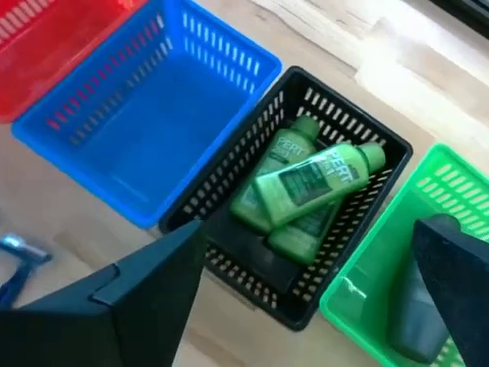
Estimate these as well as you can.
Lateral offset, tool tip to the black basket @ (369, 135)? (in cm)

5cm to the right

Going 40cm along the direction the fingers point: short of the black basket @ (369, 135) still? Answer yes or no.

No

